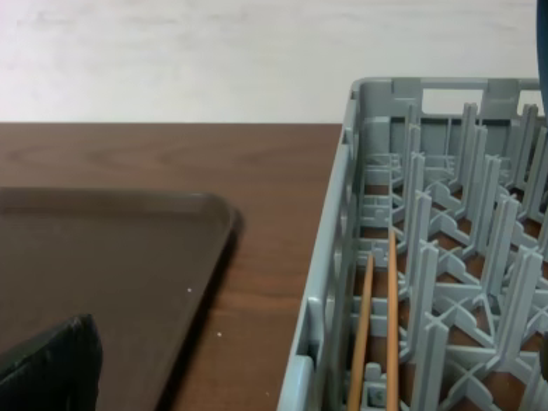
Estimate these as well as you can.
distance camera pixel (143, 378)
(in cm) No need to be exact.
around 30 centimeters

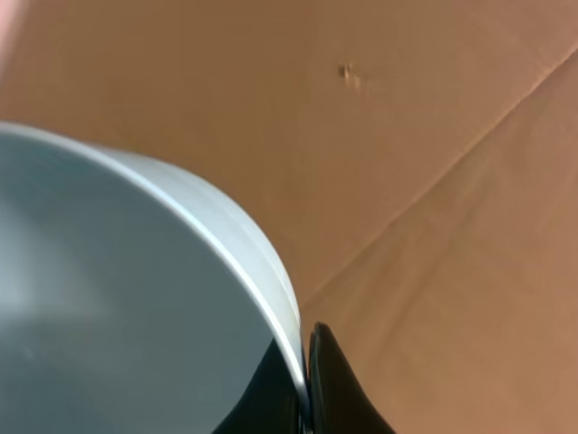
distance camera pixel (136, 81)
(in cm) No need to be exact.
around 37 centimeters

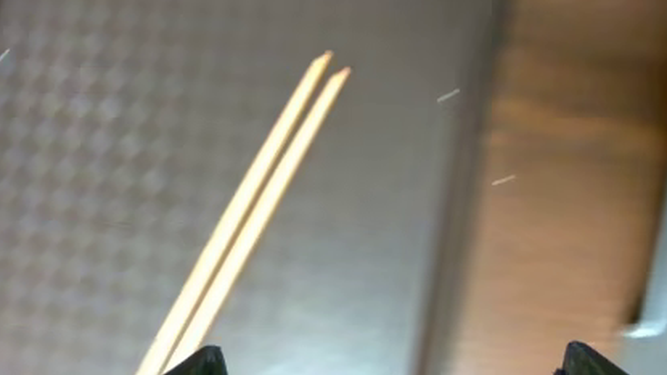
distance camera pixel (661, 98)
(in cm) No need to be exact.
around 24 centimeters

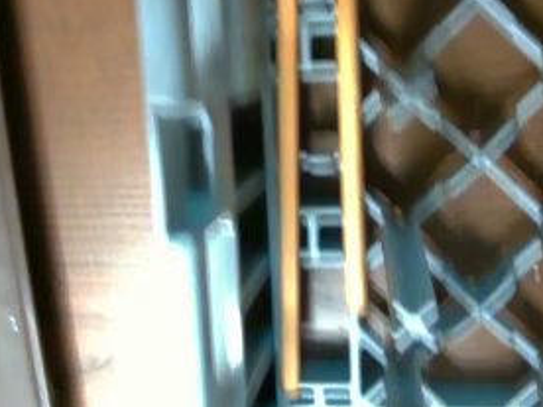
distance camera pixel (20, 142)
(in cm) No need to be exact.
around 26 centimeters

